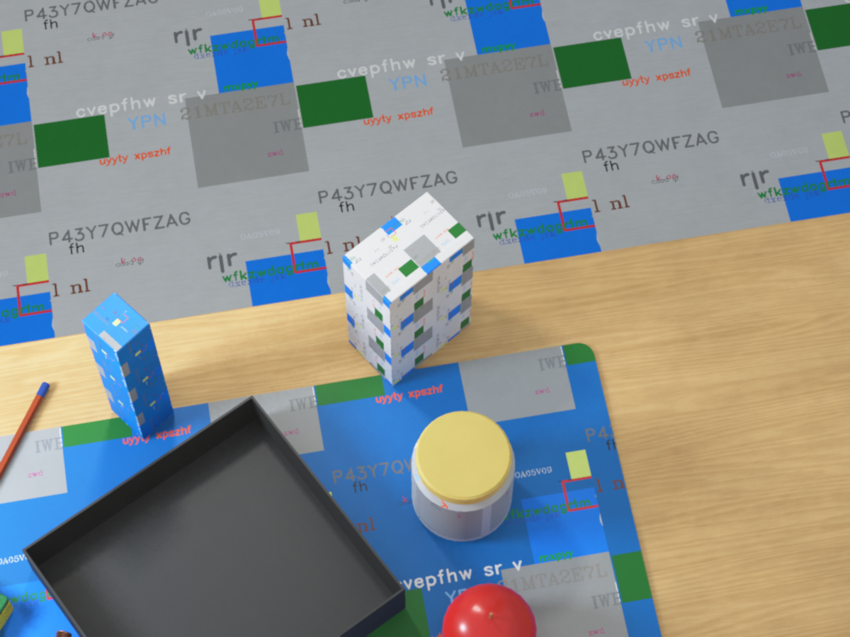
When the bin near (x=218, y=547) and the spot at (x=397, y=138) are compared by distance to the camera, the closer is the bin near (x=218, y=547).
Measured from the camera, the jar near (x=462, y=476) is 1.7 m away.
The image puts the spot at (x=264, y=432) at a depth of 1.8 m.
